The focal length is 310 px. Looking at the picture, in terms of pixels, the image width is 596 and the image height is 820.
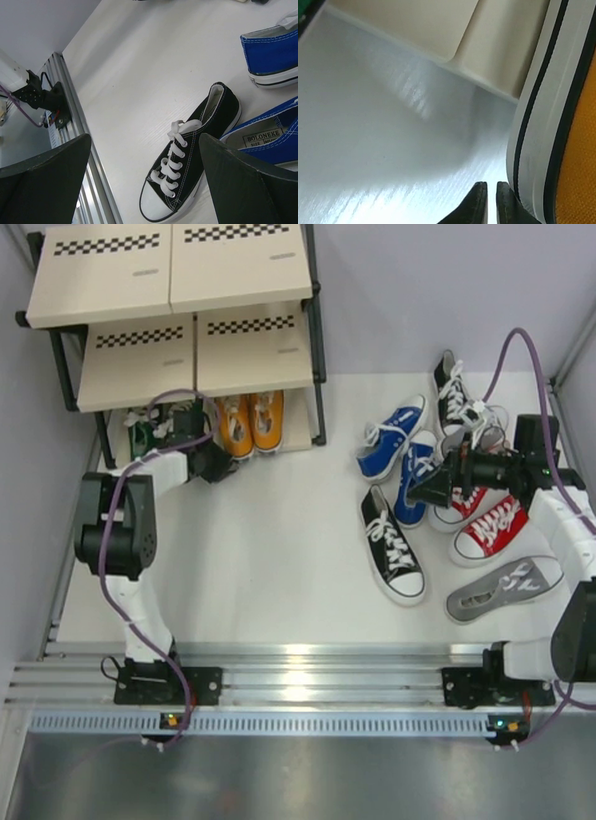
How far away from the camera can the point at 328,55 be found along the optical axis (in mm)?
115

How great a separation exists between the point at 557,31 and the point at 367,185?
0.098 m

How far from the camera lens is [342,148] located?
12.7 centimetres

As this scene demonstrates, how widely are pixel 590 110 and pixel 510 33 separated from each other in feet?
0.131

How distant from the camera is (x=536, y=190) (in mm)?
101

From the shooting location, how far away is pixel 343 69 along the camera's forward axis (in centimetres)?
11.9

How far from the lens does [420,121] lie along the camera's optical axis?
0.138 m

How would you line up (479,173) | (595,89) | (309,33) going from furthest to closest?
(479,173), (309,33), (595,89)

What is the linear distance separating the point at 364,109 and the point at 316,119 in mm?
17

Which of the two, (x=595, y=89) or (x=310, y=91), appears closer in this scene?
(x=595, y=89)

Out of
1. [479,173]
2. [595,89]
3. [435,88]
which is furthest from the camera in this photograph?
[479,173]

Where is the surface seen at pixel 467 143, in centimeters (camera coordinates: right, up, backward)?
(1.0, -1.5, -15.1)

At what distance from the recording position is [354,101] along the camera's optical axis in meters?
0.124

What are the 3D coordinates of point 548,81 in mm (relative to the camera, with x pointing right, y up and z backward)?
(34, 10, -103)

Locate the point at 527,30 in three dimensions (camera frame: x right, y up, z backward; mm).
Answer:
(29, 30, -113)

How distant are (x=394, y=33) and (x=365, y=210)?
0.266 ft

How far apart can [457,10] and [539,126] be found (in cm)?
4.6

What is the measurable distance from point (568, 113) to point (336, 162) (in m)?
0.090

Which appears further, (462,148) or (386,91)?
(462,148)

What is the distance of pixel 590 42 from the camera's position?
0.302ft

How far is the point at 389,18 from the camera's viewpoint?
9.5 centimetres

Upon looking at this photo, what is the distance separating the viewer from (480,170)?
0.526 ft

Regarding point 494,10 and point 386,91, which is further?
point 386,91
